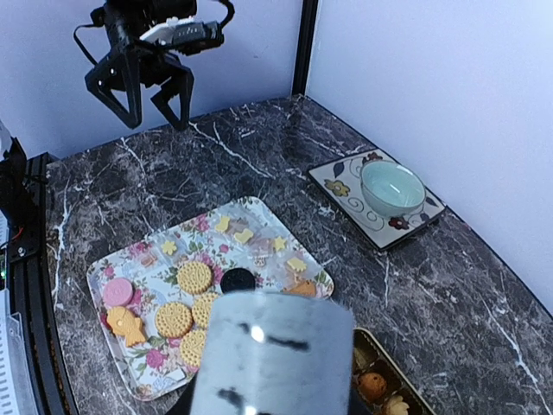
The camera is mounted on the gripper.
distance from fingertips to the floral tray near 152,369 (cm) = 28.1
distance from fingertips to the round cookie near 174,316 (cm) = 28.1
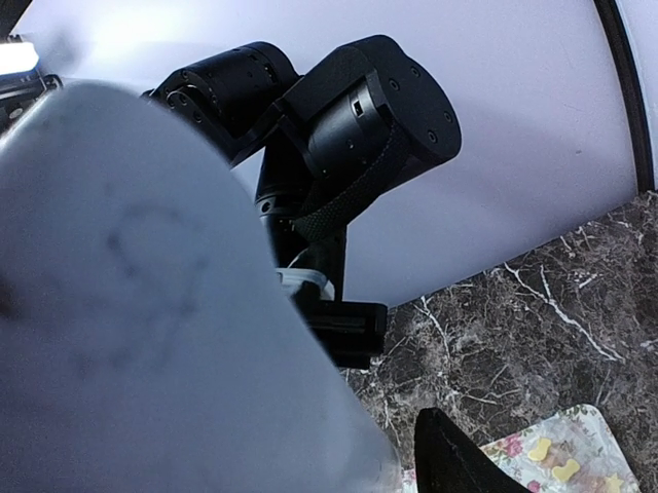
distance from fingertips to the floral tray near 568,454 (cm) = 33.4
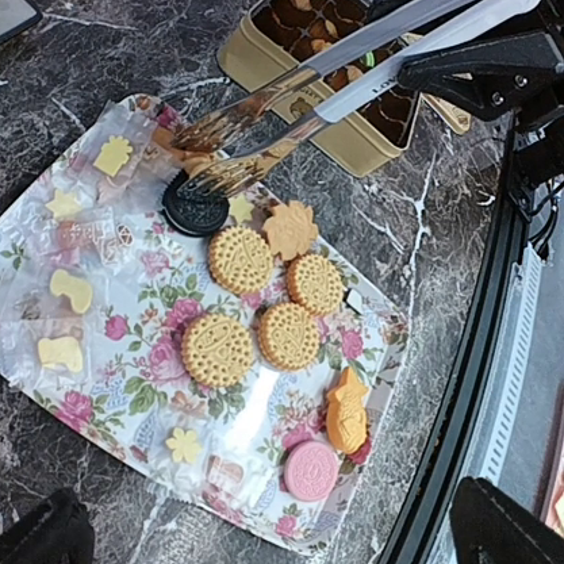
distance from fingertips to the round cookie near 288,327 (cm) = 22.8
